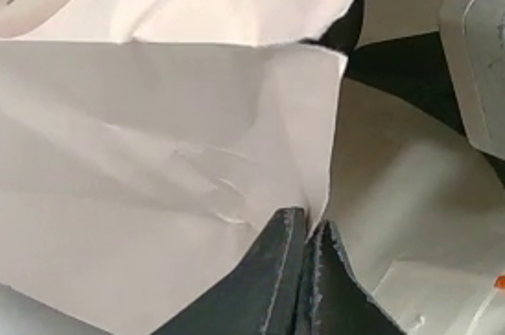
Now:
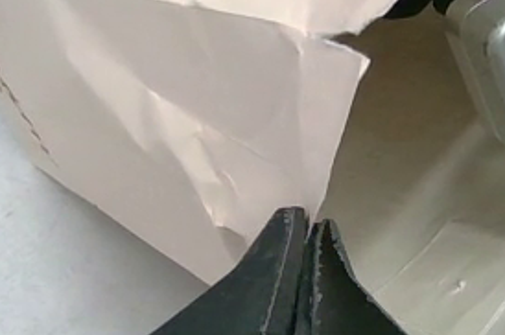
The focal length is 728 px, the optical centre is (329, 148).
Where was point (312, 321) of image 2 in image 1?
on the gripper
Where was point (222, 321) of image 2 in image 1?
on the gripper
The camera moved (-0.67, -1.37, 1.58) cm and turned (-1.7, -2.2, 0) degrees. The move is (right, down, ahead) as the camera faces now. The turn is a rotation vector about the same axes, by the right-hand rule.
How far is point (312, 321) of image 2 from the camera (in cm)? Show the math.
Same point in image 1: it moves with the camera, so can't triangulate
Depth by eye ~ 9.0 cm
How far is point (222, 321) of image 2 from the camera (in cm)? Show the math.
Same point in image 1: it moves with the camera, so can't triangulate
Depth by eye ~ 8.9 cm
